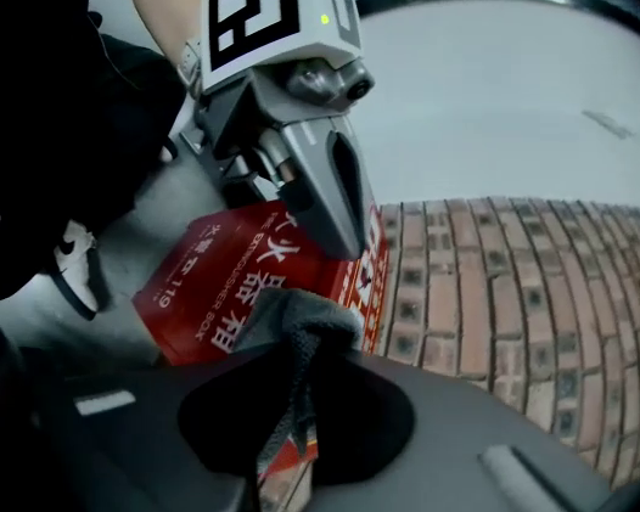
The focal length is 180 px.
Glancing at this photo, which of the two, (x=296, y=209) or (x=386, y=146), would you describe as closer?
(x=296, y=209)

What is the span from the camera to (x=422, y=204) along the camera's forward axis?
1.529ft

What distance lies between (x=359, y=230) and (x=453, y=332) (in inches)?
10.80

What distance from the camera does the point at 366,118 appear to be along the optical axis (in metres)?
0.479

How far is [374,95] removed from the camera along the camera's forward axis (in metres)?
0.427

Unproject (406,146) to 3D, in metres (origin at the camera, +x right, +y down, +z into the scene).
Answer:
(0.219, -0.269, 0.397)

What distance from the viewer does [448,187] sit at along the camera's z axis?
422mm

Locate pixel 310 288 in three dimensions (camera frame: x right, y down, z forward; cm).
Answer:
(-0.9, 3.3, 18.4)

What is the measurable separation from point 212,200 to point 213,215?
19.6cm

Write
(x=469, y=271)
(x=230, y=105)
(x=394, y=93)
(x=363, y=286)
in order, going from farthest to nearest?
(x=394, y=93) → (x=469, y=271) → (x=363, y=286) → (x=230, y=105)

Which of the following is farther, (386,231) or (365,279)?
(386,231)

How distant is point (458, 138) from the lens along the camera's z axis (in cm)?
34.1

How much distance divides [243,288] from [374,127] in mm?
500

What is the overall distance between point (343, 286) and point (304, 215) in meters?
0.104

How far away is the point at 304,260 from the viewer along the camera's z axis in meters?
0.213

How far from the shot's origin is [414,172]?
430mm

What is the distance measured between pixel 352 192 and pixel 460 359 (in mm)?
303

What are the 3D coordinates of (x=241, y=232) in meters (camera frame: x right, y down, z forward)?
(-0.149, -0.044, 0.329)

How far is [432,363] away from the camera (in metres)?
0.249

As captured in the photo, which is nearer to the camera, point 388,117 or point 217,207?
point 388,117

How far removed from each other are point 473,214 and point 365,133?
13.47 inches

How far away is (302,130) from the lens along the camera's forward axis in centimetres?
8.2

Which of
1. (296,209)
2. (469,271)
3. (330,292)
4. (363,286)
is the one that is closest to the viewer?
(296,209)
